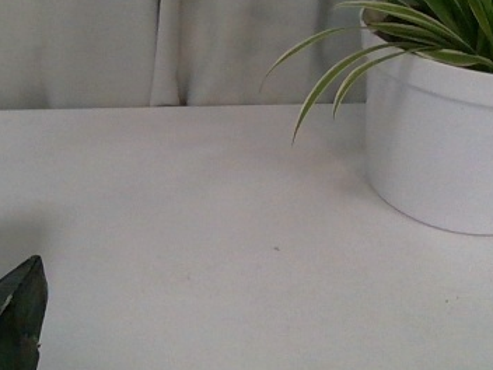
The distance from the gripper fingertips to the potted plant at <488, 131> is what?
29.5 cm away.
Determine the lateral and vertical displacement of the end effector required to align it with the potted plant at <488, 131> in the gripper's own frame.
The gripper should go 15.8 cm right and 9.7 cm down.
